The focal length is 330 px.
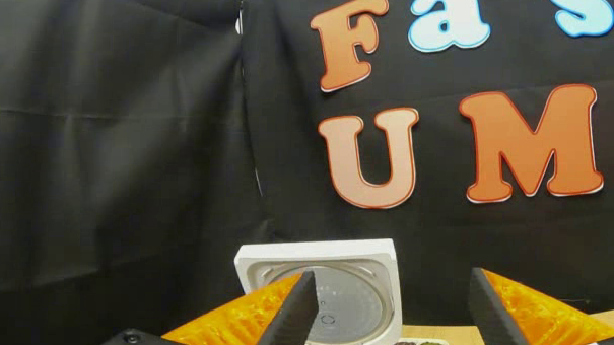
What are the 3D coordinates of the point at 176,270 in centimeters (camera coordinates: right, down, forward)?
(-38.8, 31.6, 84.3)

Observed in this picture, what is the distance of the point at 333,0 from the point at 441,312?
119.8 cm

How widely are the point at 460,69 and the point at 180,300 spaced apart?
3.542 feet

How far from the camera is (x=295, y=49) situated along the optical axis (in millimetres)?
1058

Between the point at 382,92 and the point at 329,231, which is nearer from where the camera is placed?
the point at 382,92

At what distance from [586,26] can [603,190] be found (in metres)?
0.507

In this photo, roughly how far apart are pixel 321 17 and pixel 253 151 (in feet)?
1.932

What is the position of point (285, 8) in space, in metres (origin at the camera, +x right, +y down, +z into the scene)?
(-0.116, -0.690, 1.089)

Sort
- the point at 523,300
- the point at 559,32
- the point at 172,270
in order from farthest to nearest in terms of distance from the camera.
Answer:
the point at 172,270, the point at 559,32, the point at 523,300

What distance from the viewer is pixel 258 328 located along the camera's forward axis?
0.353ft

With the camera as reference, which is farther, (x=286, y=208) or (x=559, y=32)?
(x=286, y=208)

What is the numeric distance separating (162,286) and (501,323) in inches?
35.59

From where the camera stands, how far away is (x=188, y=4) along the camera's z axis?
968 mm

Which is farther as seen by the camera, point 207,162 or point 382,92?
point 207,162

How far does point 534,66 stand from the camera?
63.0 centimetres

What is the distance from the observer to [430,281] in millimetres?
833

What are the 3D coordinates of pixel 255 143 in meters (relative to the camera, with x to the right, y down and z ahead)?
(-0.192, -0.115, 1.173)

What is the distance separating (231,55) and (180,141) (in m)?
0.476

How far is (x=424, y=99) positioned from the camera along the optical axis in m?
0.807

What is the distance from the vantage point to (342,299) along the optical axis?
42.8cm

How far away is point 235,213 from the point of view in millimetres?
1070

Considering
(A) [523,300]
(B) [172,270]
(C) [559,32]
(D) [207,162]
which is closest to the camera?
(A) [523,300]

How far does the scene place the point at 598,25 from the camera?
506 millimetres
